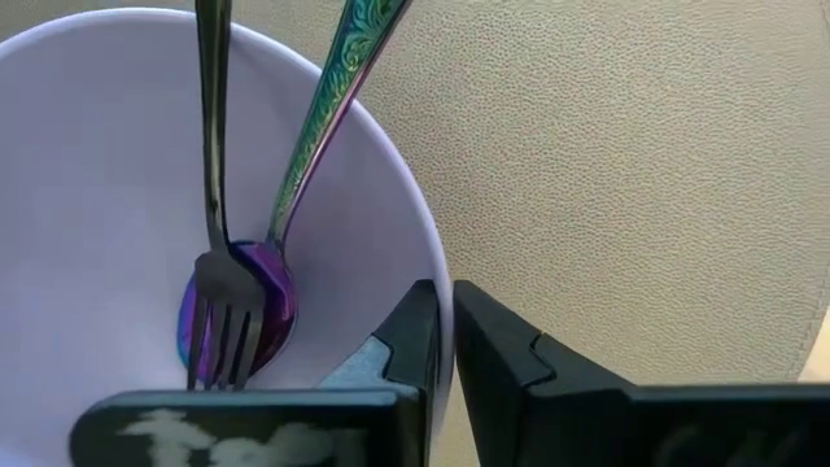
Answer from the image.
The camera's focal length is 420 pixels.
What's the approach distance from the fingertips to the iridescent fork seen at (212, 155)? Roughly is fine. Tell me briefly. About 2 centimetres.
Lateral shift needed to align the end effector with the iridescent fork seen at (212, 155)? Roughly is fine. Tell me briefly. 7 centimetres left to line up with the iridescent fork seen at (212, 155).
